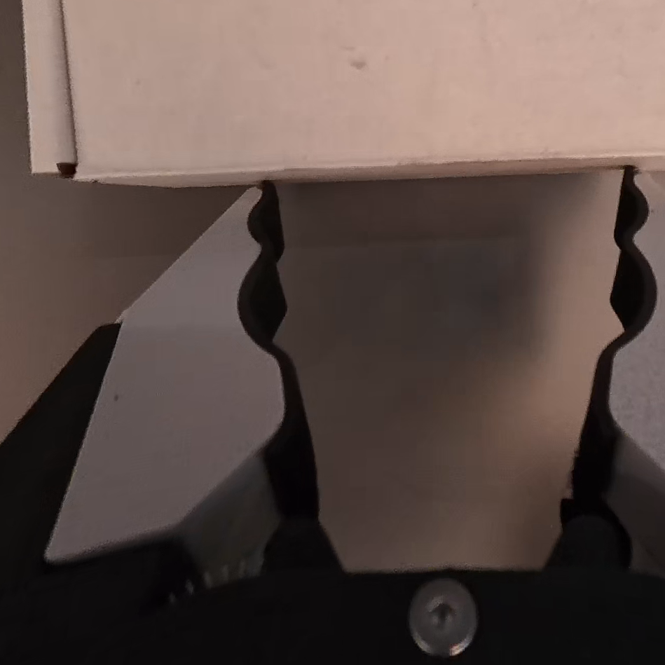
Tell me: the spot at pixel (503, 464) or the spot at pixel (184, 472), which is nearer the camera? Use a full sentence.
Comparing how far the spot at pixel (503, 464) and the spot at pixel (184, 472) are from the camera, the nearer is the spot at pixel (184, 472).
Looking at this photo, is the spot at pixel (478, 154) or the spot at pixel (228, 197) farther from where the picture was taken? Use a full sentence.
Measured from the camera, the farther of the spot at pixel (478, 154) and the spot at pixel (228, 197) is the spot at pixel (228, 197).
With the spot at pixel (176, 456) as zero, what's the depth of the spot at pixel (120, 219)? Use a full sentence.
From the camera, the spot at pixel (120, 219) is more distant than the spot at pixel (176, 456) by 9 centimeters.
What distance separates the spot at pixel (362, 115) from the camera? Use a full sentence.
The camera sees the spot at pixel (362, 115) at a depth of 10 centimeters.
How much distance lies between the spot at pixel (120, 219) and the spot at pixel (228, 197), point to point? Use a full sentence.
Measured point to point, the spot at pixel (120, 219) and the spot at pixel (228, 197) are 3 centimeters apart.
